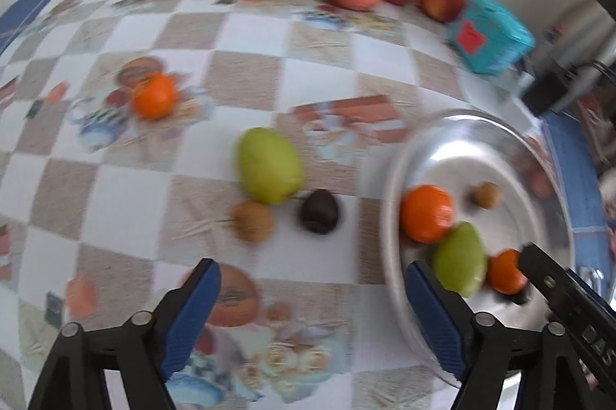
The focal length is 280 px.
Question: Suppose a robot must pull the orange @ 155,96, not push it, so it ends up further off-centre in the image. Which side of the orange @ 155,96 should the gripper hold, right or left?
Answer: left

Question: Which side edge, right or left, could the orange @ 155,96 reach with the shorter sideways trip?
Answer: left

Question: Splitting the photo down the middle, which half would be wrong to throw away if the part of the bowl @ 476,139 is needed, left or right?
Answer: right

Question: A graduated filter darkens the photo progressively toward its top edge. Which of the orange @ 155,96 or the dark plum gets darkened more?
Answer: the orange

